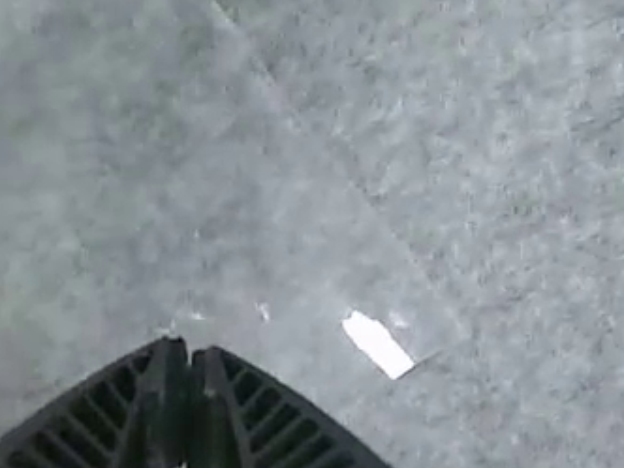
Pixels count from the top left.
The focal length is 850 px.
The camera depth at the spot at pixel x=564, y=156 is 26.4 centimetres.
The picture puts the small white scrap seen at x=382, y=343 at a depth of 26.0 centimetres.
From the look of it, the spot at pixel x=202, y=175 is 24.8 centimetres from the camera.
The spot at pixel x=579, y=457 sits 27.3 centimetres from the camera.
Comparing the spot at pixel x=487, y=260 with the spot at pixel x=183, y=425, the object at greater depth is the spot at pixel x=487, y=260.
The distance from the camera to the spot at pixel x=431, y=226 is 26.0 centimetres.
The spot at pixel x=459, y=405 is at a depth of 26.5 centimetres.
